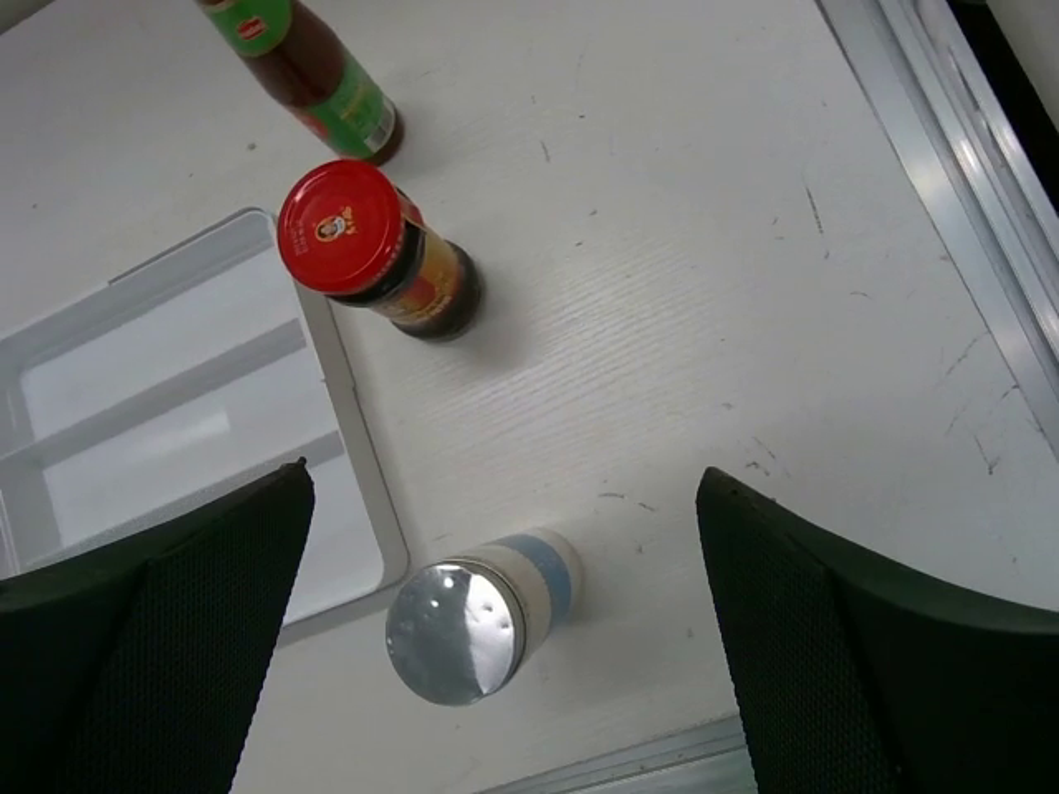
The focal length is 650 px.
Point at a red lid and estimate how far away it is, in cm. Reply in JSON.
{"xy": [340, 215], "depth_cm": 30.9}
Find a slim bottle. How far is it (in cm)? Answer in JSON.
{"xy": [295, 57], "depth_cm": 34.9}
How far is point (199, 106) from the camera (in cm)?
50.2
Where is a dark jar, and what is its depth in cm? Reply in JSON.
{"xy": [358, 243], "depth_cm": 30.6}
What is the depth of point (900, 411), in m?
0.365
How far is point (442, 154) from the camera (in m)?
0.448
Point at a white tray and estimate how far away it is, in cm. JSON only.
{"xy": [196, 373], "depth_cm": 47.1}
